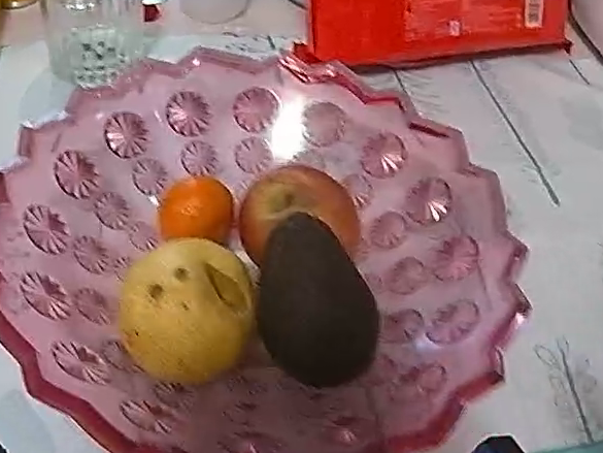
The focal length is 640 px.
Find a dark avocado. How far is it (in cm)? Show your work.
Location: (316, 306)
Edges: (268, 240), (356, 378)
Apparent span = sqrt((356 - 268)^2 + (378 - 240)^2) = 164 px
Real span: about 7.6 cm
Depth = focal length * real span / apparent span = 640 * 7.6 / 164 = 29.7 cm
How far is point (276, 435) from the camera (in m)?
0.268
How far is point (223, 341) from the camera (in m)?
0.280
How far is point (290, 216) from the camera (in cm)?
29.9
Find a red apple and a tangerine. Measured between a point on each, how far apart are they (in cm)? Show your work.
Red apple: at (288, 191), depth: about 33.2 cm
Tangerine: at (196, 209), depth: about 34.2 cm
Difference across the image: about 5.0 cm
Depth difference = 34.2 - 33.2 = 1.0 cm
Total distance = sqrt(difference across the image^2 + depth difference^2) = sqrt(5.0^2 + 1.0^2) = 5.1 cm
